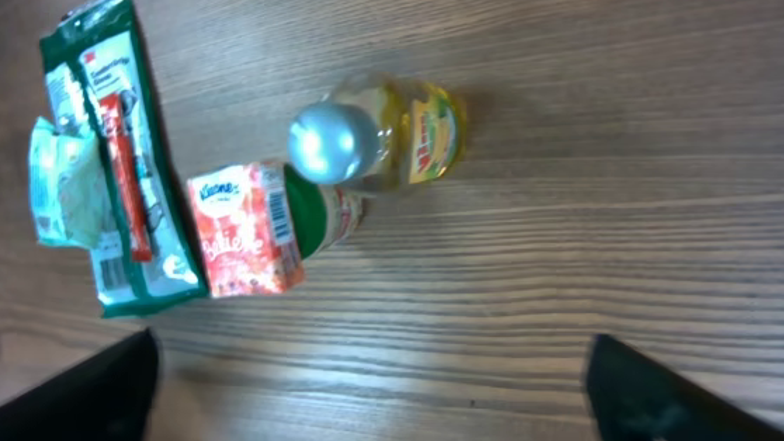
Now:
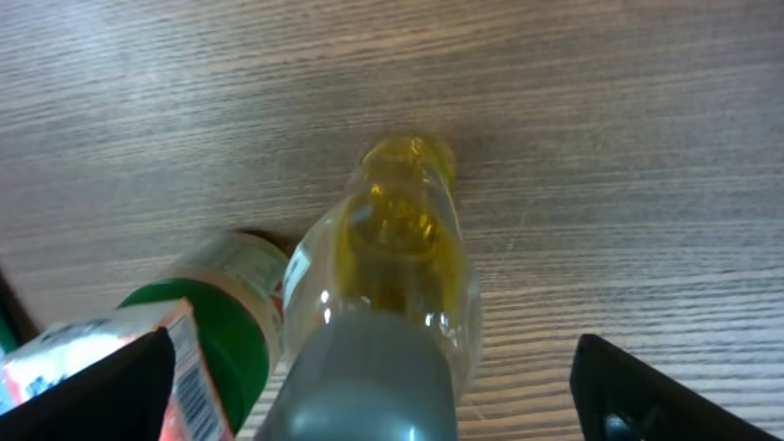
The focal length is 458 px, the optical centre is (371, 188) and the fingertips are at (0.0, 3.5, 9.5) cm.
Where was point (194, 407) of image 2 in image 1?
[277, 214]
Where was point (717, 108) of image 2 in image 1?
[663, 67]
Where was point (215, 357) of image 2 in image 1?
[293, 197]
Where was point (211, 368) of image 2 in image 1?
[289, 202]
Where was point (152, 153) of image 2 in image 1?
[276, 107]
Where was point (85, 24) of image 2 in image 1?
[246, 27]
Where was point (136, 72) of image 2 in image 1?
[272, 55]
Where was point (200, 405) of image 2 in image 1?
[281, 215]
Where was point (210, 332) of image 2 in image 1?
[292, 184]
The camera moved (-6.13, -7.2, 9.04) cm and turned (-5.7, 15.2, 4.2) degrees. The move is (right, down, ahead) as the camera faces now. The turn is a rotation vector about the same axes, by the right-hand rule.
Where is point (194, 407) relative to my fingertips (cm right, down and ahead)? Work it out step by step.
Match in image 1: (277, 214)
Lens distortion: small
Without the rotation = (277, 214) rotated by (5.7, -15.2, -4.2) degrees = (141, 181)
Shift in y = 181 - 407 = -226 px
Pixels from centre = 181 - 188 = -7 px
Depth = (focal length * move down - pixels from centre * move ahead) / shift = (458 * (-7.2) - (-7) * 9.04) / (-226) = (-3297.6 - (-63.28)) / (-226) = -3234.32 / (-226) = 14.3 cm
Right of the camera = (x - centre x) * depth / focal length = (194 - 371) * 14.3 / 458 = -5.5 cm
Down from the camera = (y - centre y) * depth / focal length = (407 - 188) * 14.3 / 458 = 6.8 cm
Offset = (right, down, depth) - fingertips = (-5.5, 6.8, 14.3) - (0.0, 3.5, 9.5) = (-5.5, 3.3, 4.8) cm
Between the fingers? no
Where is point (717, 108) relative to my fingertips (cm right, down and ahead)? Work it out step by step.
Match in image 1: (663, 67)
Lens distortion: small
Without the rotation = (663, 67) rotated by (5.7, -15.2, -4.2) degrees = (510, 19)
Shift in x = 510 - 717 = -207 px
Pixels from centre = 510 - 371 = 139 px
Depth = (focal length * move right - pixels from centre * move ahead) / shift = (458 * (-6.13) - 139 * 9.04) / (-207) = (-2807.54 - 1256.56) / (-207) = -4064.1 / (-207) = 19.6 cm
Right of the camera ≈ 15.0 cm
Down from the camera ≈ -3.5 cm
Offset = (right, down, depth) - fingertips = (15.0, -3.5, 19.6) - (0.0, 3.5, 9.5) = (15.0, -7.0, 10.1) cm
Between the fingers? no
